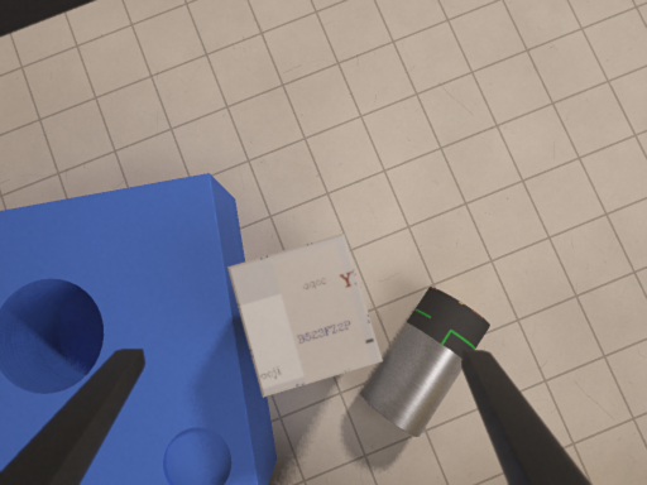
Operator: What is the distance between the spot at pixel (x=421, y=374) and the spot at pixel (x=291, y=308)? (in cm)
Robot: 9 centimetres.
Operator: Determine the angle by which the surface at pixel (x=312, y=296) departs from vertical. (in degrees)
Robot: 90 degrees.
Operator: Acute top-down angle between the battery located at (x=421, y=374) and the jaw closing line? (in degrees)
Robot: 56 degrees.
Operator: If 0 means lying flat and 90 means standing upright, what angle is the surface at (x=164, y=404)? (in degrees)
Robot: 0 degrees.
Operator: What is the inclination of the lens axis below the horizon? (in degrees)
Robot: 83 degrees.
